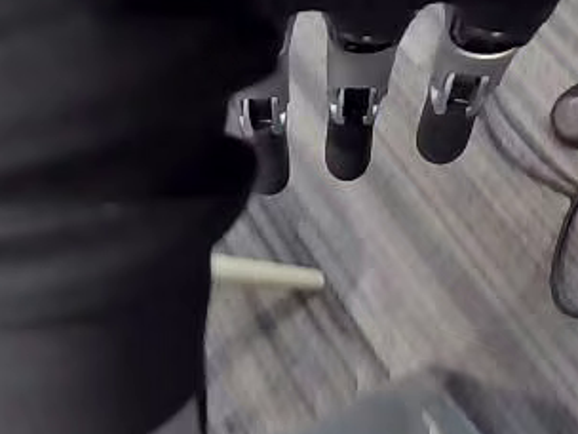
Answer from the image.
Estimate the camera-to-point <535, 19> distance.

Around 10.6cm.

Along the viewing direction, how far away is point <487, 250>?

Depth: 58.9cm.

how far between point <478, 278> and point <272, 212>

My estimate is 24.5cm.

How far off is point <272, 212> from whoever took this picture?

Maybe 69.0cm.

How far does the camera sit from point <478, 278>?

59.0cm or so.

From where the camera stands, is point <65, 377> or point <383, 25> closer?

Going with point <65, 377>.

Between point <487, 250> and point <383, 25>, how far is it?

It comes to 52.8cm.

